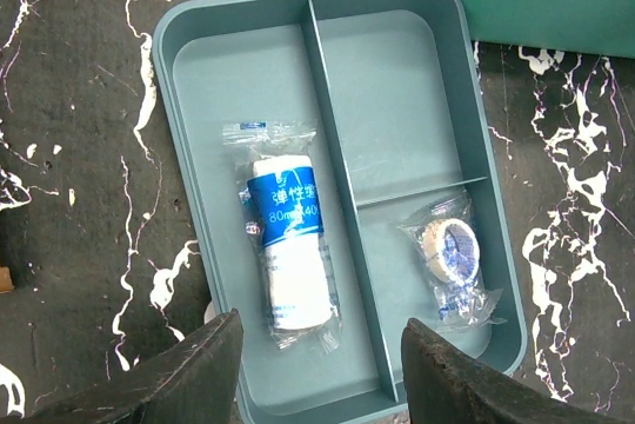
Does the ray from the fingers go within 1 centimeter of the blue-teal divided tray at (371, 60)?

No

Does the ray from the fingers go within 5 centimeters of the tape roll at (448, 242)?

No

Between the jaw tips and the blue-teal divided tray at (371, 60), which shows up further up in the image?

The blue-teal divided tray at (371, 60)

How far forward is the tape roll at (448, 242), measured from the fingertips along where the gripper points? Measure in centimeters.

8.9 centimeters

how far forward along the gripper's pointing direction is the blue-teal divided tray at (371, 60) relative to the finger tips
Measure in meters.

0.168 meters

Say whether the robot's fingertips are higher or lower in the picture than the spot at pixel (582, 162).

Lower

